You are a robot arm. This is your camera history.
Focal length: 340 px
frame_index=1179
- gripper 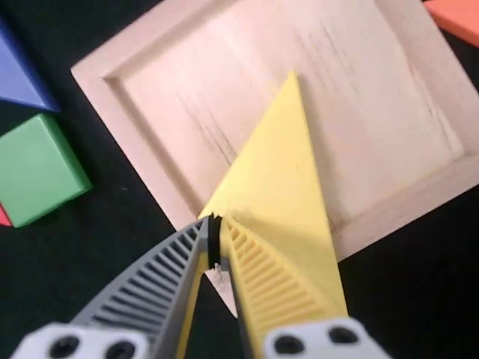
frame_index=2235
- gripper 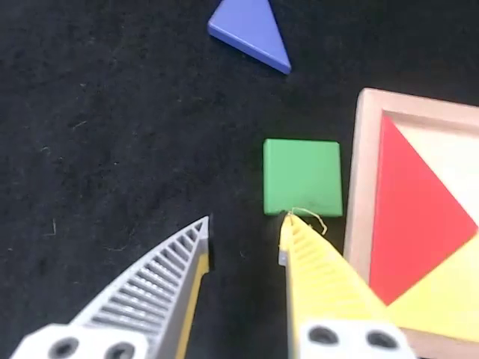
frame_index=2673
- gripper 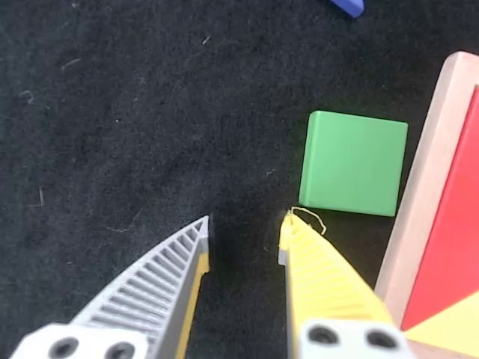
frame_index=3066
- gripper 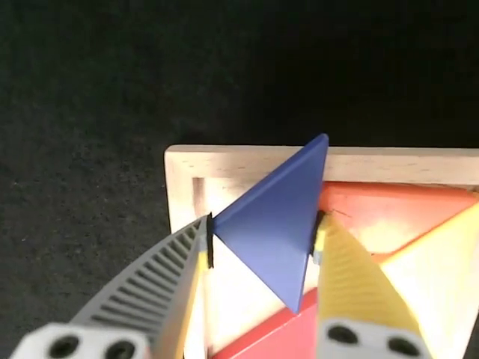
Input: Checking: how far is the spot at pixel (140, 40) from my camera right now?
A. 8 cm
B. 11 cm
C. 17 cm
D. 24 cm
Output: B
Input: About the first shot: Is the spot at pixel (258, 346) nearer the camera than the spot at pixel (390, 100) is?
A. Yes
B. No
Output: A
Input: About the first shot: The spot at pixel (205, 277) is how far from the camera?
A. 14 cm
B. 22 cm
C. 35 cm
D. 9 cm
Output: A
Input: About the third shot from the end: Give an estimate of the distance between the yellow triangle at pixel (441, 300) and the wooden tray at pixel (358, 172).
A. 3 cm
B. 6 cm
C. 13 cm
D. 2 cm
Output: B
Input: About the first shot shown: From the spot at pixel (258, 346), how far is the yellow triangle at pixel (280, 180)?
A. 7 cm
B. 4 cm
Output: A
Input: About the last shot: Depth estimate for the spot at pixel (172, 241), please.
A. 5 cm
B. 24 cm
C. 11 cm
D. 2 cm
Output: C
